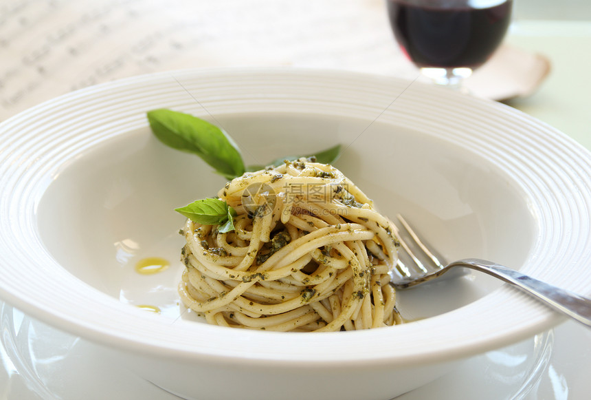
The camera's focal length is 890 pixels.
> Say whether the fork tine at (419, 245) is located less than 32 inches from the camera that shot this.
Yes
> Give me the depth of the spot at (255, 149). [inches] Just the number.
14.2
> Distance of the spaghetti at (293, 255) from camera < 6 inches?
No
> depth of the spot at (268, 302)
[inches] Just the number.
11.5
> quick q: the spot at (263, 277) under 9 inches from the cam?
No
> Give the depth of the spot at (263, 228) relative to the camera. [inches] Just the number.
11.4
